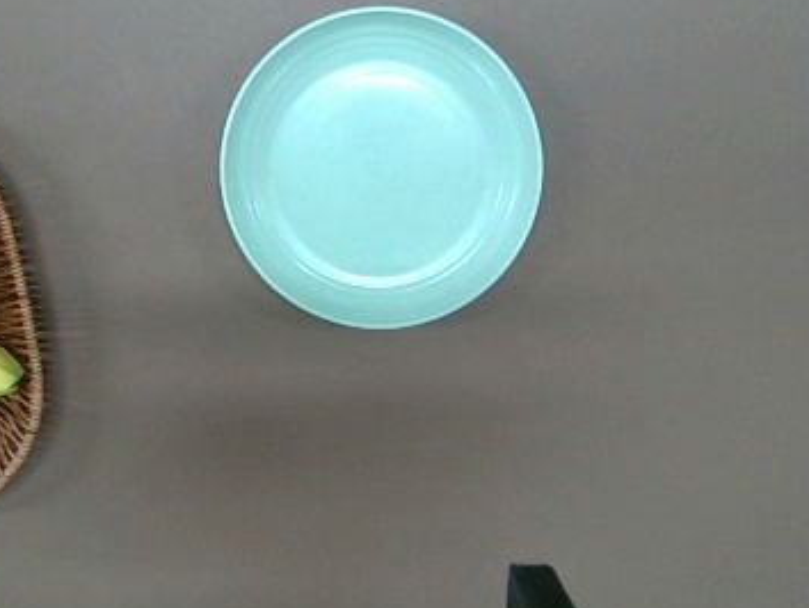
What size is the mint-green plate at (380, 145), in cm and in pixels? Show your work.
Real span ≈ 19.7 cm
Edge pixels: (381, 8), (381, 328)
Span in the image = 328 − 8 = 320 px
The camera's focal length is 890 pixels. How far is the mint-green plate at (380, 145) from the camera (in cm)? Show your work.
Depth = focal length × real span ÷ span in the image = 890 × 19.7 ÷ 320 = 54.8 cm
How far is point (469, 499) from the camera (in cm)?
60.1
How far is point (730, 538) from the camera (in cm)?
59.8
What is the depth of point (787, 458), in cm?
58.7
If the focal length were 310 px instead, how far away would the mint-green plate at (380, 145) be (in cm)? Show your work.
Depth = focal length × real span ÷ span in the image = 310 × 19.7 ÷ 320 = 19.1 cm
